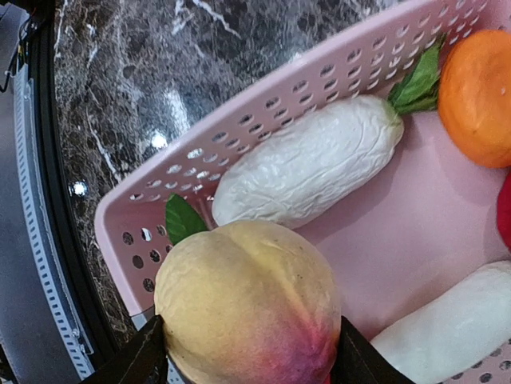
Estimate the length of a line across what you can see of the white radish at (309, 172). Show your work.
Physical size ≈ 4.9 cm
Edge pixels: (281, 130), (332, 205)
Size in pixels = √((332 - 281)² + (205 - 130)²) = 91 px
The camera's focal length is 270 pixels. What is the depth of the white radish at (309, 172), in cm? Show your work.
Distance = focal length · physical size / size in pixels = 270 · 4.9 / 91 = 14.5 cm
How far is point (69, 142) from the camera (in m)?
0.268
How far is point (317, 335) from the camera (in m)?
0.074
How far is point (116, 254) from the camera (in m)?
0.135
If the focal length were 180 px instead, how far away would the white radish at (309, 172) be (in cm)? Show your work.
Distance = focal length · physical size / size in pixels = 180 · 4.9 / 91 = 9.7 cm
